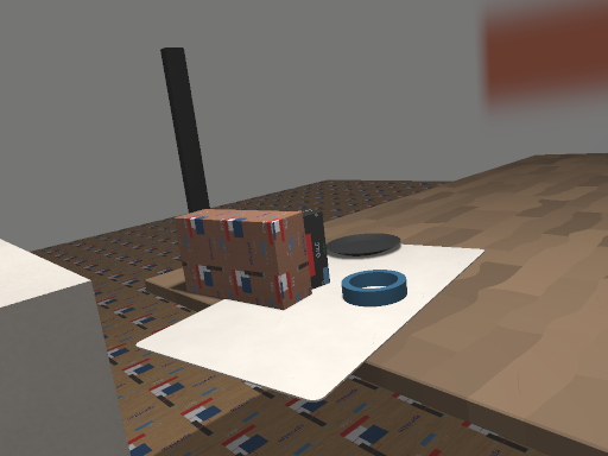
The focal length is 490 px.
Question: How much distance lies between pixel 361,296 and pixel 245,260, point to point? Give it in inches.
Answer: about 7.5 inches

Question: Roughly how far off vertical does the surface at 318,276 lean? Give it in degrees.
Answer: about 0 deg

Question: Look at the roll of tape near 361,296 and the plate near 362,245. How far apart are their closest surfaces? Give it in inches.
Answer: about 5.5 inches

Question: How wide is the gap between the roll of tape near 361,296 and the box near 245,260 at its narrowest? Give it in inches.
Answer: about 2.1 inches

